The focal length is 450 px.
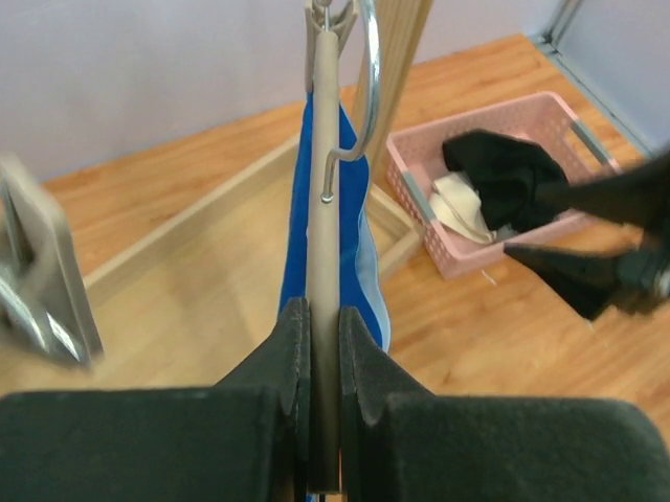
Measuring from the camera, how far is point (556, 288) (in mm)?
327

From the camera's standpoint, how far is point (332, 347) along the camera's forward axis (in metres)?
0.126

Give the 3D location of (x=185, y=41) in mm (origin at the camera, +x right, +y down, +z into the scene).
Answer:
(-192, -270, 580)

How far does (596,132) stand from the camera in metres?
0.769

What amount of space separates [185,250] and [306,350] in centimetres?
54.1

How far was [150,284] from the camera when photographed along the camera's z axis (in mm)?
579

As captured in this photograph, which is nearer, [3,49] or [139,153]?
[3,49]

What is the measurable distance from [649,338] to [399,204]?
38.0cm

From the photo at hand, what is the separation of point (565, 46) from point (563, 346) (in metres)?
0.649

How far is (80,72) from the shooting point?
1.801 ft

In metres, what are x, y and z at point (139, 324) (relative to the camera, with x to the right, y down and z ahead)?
(-0.241, 0.091, 0.554)

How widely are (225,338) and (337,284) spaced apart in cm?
44.0

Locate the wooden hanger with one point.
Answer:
(325, 209)

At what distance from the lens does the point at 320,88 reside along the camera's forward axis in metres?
0.190

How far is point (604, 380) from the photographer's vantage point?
56.5 cm

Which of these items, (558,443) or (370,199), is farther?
(370,199)

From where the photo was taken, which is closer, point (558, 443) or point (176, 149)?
point (558, 443)

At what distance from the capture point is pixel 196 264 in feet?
1.960
